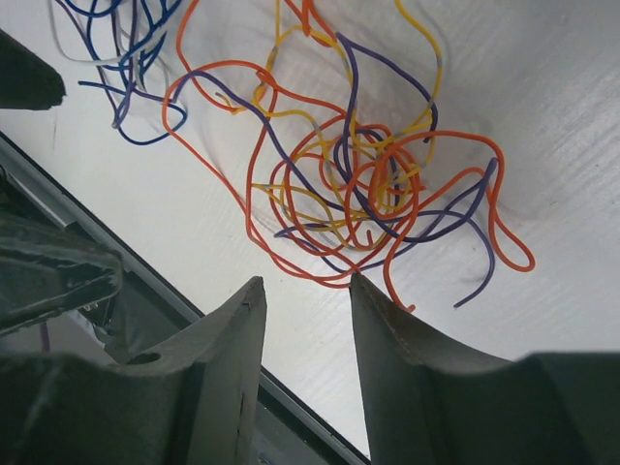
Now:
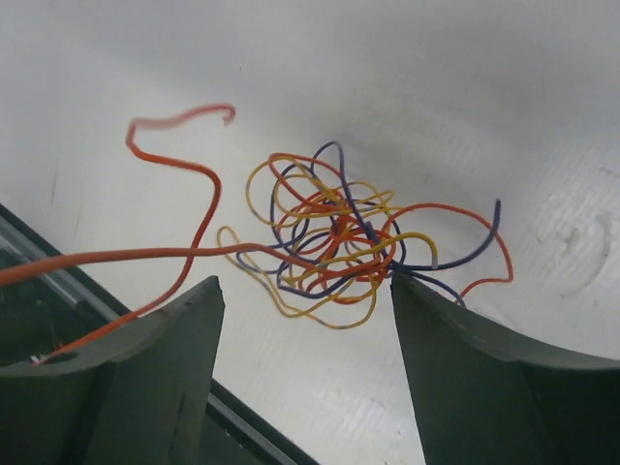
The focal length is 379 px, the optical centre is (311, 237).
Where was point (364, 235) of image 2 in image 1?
moved
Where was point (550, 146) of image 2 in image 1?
out of view
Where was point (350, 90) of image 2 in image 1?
[557, 18]
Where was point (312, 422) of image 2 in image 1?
[356, 416]
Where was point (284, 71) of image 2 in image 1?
out of view
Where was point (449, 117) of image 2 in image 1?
out of view
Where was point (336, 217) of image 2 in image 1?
moved
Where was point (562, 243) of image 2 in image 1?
out of view
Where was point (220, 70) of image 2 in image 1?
out of view
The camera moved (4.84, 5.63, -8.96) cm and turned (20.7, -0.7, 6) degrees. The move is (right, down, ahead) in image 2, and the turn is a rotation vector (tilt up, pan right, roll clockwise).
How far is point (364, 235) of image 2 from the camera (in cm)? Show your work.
Same point in image 1: it moved, so can't triangulate
Depth ≈ 22.4 cm
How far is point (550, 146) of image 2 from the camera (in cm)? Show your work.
Same point in image 1: out of view, so can't triangulate
Depth ≈ 18.4 cm
